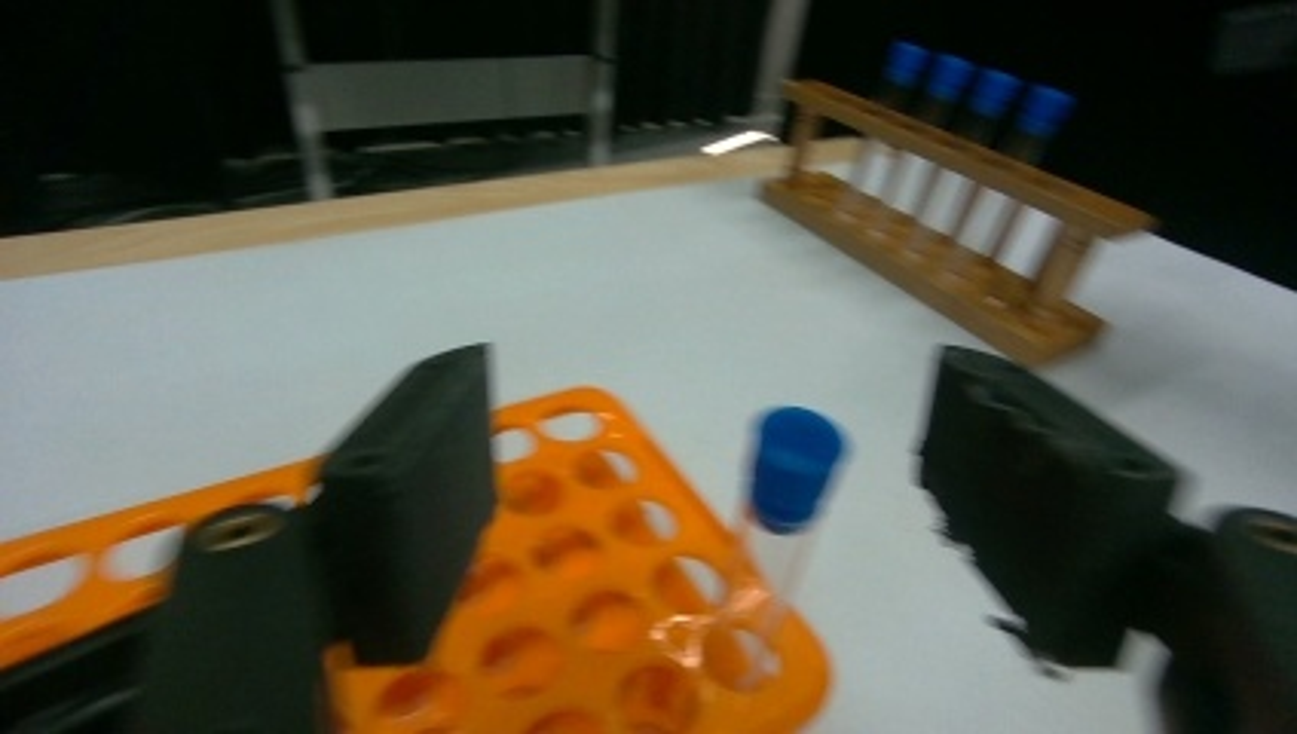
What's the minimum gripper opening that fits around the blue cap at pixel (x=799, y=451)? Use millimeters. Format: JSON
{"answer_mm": 13}
